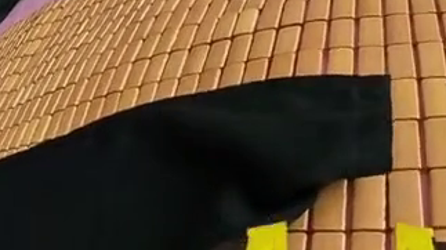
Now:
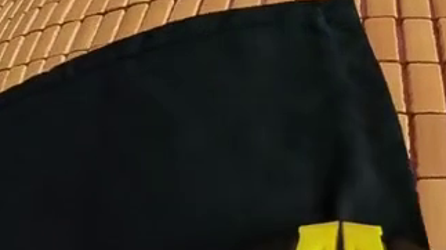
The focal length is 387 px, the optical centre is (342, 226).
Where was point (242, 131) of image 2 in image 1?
[354, 136]
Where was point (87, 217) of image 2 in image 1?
[219, 209]
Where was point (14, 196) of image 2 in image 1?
[142, 196]
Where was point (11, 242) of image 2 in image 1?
[141, 234]
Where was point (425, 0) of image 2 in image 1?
out of view
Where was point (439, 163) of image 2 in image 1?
out of view
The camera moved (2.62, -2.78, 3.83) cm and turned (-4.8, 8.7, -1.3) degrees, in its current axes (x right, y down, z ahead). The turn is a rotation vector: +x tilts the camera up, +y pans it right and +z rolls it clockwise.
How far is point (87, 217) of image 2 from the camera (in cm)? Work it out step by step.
Same point in image 1: (219, 209)
Lens distortion: too large to triangulate
Depth by eye ≈ 18.8 cm
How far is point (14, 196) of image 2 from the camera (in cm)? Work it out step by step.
Same point in image 1: (142, 196)
Lens distortion: too large to triangulate
Depth by eye ≈ 19.7 cm
